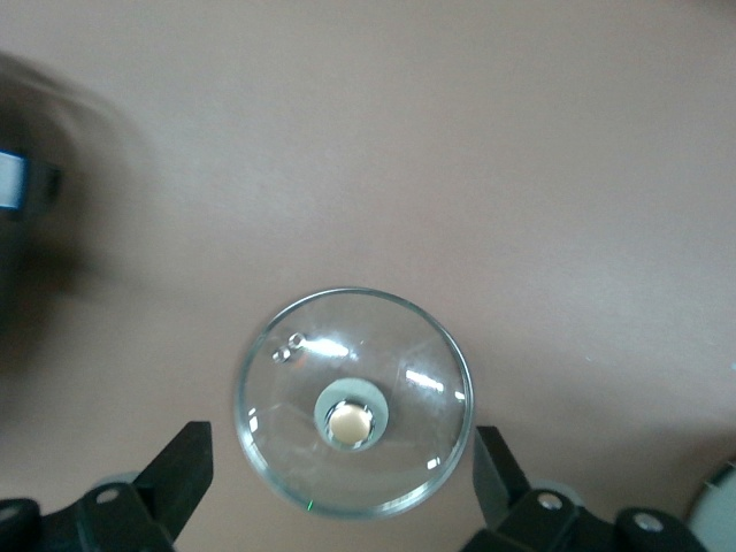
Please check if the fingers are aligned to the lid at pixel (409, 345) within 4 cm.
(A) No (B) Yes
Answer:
(A)
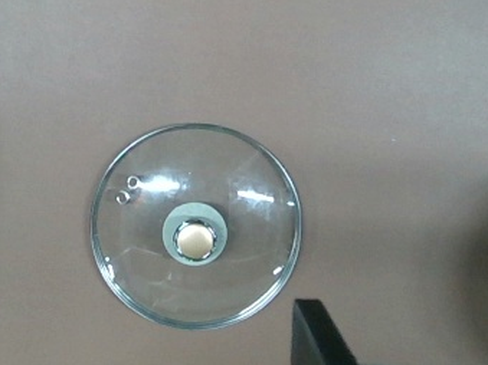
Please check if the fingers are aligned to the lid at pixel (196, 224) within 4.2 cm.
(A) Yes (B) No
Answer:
(B)
